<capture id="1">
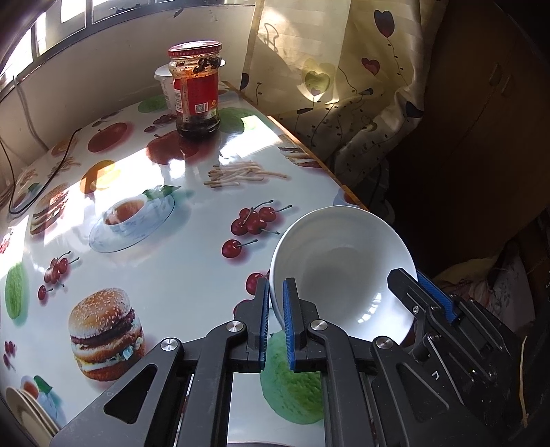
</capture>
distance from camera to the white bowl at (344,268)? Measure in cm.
About 15.5 centimeters.
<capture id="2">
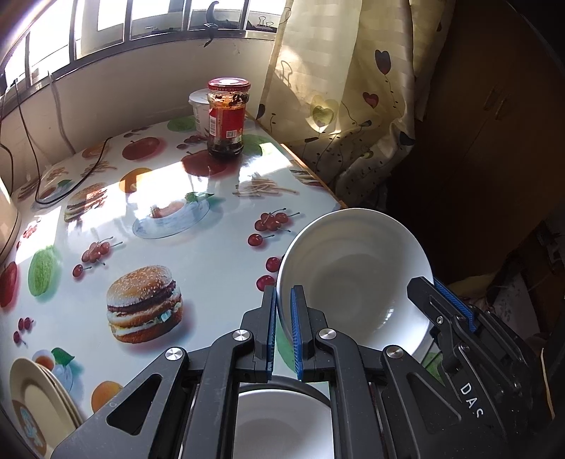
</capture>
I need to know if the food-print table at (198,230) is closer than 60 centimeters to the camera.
Yep.
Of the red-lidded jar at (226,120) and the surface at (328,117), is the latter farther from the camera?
Yep.
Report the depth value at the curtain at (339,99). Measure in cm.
About 39.2 centimeters.
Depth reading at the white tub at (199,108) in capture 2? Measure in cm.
About 32.2 centimeters.
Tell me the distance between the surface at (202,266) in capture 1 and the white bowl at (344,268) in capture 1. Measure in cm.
About 11.9 centimeters.
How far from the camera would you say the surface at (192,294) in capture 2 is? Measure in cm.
About 20.9 centimeters.
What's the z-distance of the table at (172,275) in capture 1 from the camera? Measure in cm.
About 16.8 centimeters.
